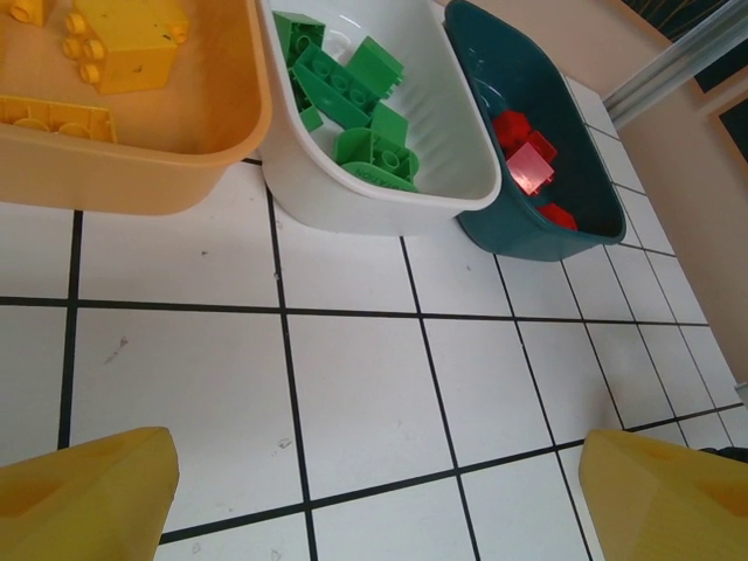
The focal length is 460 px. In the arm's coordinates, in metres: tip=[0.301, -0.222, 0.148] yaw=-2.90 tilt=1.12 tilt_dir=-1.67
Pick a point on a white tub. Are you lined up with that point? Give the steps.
White tub: at (458, 180)
Where the gripper would land if lowered straight down: (190, 508)
Offset right in the picture ≈ 0.138 m
Offset up in the picture ≈ 0.223 m
Picture right, in the arm's axes = (cos(yaw), sin(yaw)) = (cos(-2.90), sin(-2.90)) = (-0.971, -0.239)
Picture up, in the arm's axes = (-sin(yaw), cos(yaw)) = (0.239, -0.971)
Move = offset right × picture right + offset up × picture up = 0.138 × (-0.971, -0.239) + 0.223 × (0.239, -0.971) = (-0.081, -0.250) m
New position = tip + move = (0.301, -0.222) + (-0.081, -0.250) = (0.220, -0.472) m
Distance to move = √((-0.081)² + (-0.250)²) = 0.263 m
Lined up (within 0.02 m)? 0.263 ≥ 0.02, so no
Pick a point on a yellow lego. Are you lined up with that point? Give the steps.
Yellow lego: at (123, 49)
Where the gripper would land if lowered straight down: (190, 508)
Offset right in the picture ≈ -0.084 m
Offset up in the picture ≈ 0.198 m
Picture right, in the arm's axes = (cos(yaw), sin(yaw)) = (cos(-2.90), sin(-2.90)) = (-0.971, -0.239)
Picture up, in the arm's axes = (-sin(yaw), cos(yaw)) = (0.239, -0.971)
Move = offset right × picture right + offset up × picture up = -0.084 × (-0.971, -0.239) + 0.198 × (0.239, -0.971) = (0.129, -0.172) m
New position = tip + move = (0.301, -0.222) + (0.129, -0.172) = (0.430, -0.394) m
Distance to move = √(0.129² + (-0.172)²) = 0.215 m
Lined up (within 0.02 m)? 0.215 ≥ 0.02, so no
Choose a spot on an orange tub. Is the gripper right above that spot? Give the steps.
Orange tub: at (182, 131)
Where the gripper would land if lowered straight down: (190, 508)
Offset right in the picture ≈ -0.046 m
Offset up in the picture ≈ 0.191 m
Picture right, in the arm's axes = (cos(yaw), sin(yaw)) = (cos(-2.90), sin(-2.90)) = (-0.971, -0.239)
Picture up, in the arm's axes = (-sin(yaw), cos(yaw)) = (0.239, -0.971)
Move = offset right × picture right + offset up × picture up = -0.046 × (-0.971, -0.239) + 0.191 × (0.239, -0.971) = (0.090, -0.174) m
New position = tip + move = (0.301, -0.222) + (0.090, -0.174) = (0.391, -0.396) m
Distance to move = √(0.090² + (-0.174)²) = 0.196 m
Lined up (within 0.02 m)? 0.196 ≥ 0.02, so no
